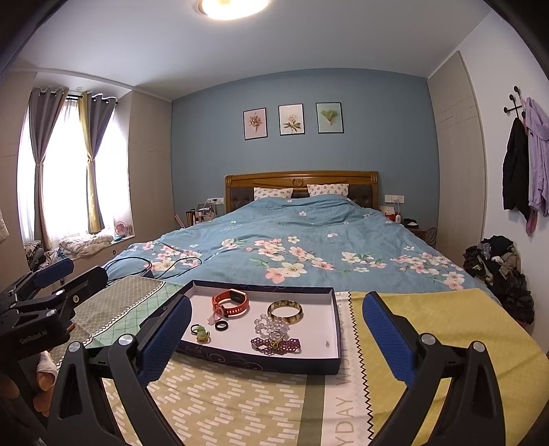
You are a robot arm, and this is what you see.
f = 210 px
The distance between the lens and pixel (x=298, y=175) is 2.29 meters.
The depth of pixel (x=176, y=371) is 0.22 meters.
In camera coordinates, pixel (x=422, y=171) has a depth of 1.97 meters.
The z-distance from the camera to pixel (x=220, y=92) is 2.31 meters.
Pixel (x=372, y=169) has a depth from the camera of 2.14 meters.
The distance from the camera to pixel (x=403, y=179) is 2.07 meters.
